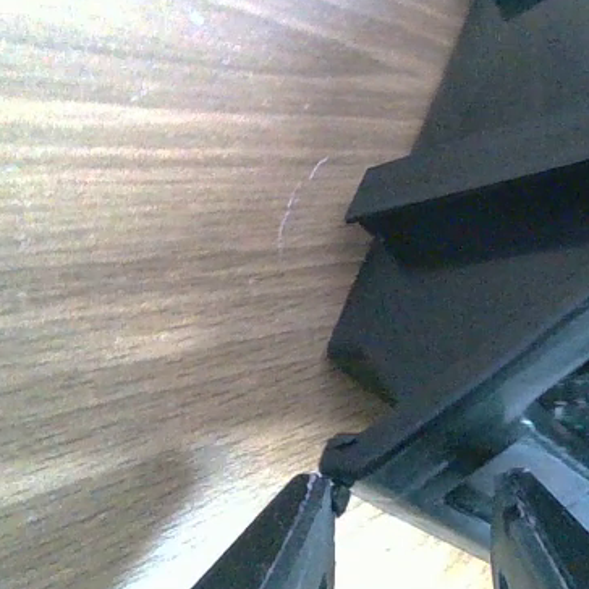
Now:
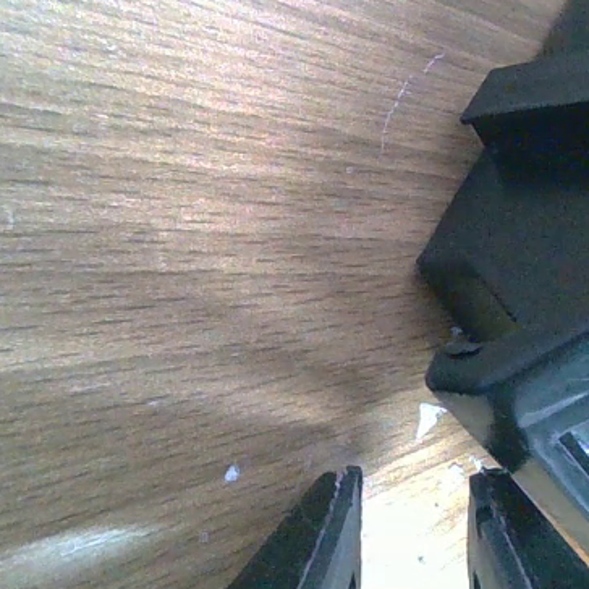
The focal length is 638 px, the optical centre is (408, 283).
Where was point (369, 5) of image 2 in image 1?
[248, 137]
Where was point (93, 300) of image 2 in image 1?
[36, 442]
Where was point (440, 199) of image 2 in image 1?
[344, 283]
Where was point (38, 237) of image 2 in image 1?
out of view
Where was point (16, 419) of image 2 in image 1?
out of view
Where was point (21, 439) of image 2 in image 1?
out of view
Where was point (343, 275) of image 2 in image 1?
[261, 370]
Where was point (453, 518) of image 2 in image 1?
[408, 558]
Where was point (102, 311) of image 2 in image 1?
[46, 449]
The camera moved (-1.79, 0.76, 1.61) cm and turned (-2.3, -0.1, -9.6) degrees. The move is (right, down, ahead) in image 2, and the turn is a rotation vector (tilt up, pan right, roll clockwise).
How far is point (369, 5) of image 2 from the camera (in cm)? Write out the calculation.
Same point in image 1: (248, 137)
Lens distortion: small
With the camera's turn undone = (248, 137) rotated by (2.3, 0.1, 9.6) degrees = (276, 85)
Shift in x = 276 - 369 = -93 px
Pixels from centre = 276 - 408 = -132 px
Depth = (focal length × move right - pixels from centre × move ahead) / shift = (638 × (-1.79) - (-132) × 1.61) / (-93) = (-1142.02 - (-212.52)) / (-93) = -929.5 / (-93) = 10.0 cm
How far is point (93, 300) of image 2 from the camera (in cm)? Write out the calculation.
Same point in image 1: (36, 442)
Lens distortion: small
With the camera's turn undone = (36, 442) rotated by (2.3, 0.1, 9.6) degrees = (21, 352)
Shift in x = 21 - 93 = -72 px
Pixels from centre = 21 - 408 = -387 px
Depth = (focal length × move right - pixels from centre × move ahead) / shift = (638 × (-1.79) - (-387) × 1.61) / (-72) = (-1142.02 - (-623.07)) / (-72) = -518.95 / (-72) = 7.2 cm
